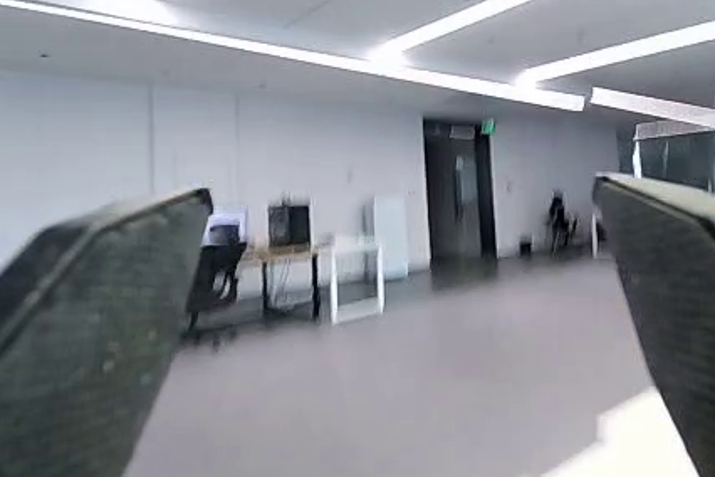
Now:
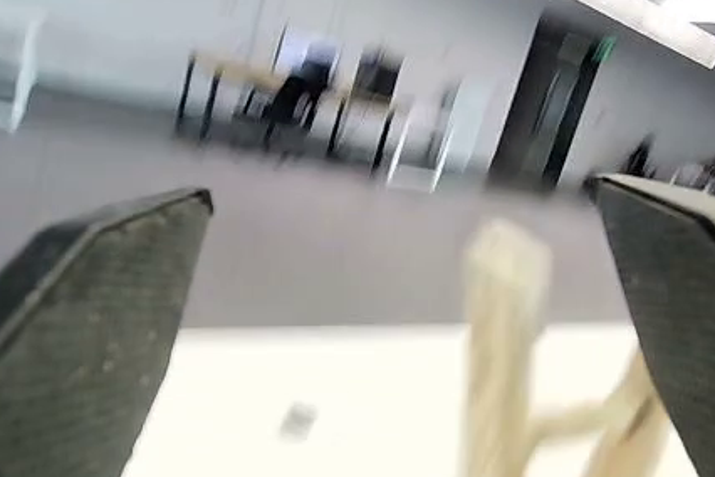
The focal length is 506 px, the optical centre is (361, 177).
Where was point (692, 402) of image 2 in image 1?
on the gripper
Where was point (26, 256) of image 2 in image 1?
on the gripper
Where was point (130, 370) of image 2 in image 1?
on the gripper
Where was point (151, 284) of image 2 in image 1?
on the gripper
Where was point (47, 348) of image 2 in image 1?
on the gripper
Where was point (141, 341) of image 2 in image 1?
on the gripper
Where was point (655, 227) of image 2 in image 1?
on the gripper
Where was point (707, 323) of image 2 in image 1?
on the gripper
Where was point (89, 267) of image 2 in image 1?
on the gripper
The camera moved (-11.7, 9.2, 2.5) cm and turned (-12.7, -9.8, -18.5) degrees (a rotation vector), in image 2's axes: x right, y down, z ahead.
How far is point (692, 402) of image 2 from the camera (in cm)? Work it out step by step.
Same point in image 1: it moves with the camera, so can't triangulate
Estimated depth ≈ 7.1 cm
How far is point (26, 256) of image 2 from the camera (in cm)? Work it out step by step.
Same point in image 1: it moves with the camera, so can't triangulate
Estimated depth ≈ 6.3 cm
